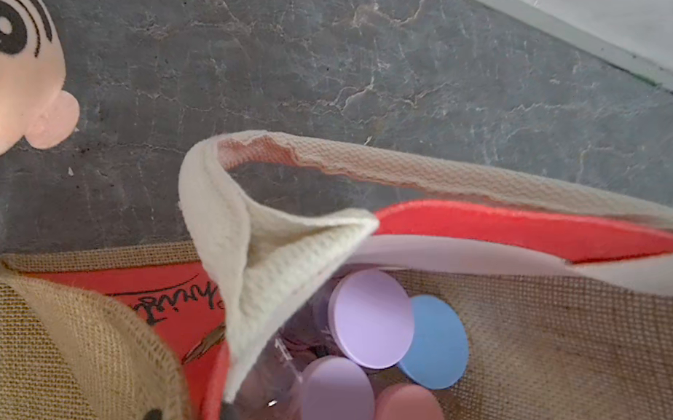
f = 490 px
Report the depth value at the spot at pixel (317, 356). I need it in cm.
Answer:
Approximately 24.9 cm
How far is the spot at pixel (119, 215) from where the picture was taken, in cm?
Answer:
Approximately 27.4 cm
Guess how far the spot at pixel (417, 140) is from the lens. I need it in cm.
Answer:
Approximately 43.8 cm
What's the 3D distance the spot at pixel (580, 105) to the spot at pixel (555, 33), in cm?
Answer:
Approximately 7.3 cm
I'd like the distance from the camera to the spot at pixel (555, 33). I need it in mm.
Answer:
Approximately 570 mm
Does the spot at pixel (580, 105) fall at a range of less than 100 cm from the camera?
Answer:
Yes
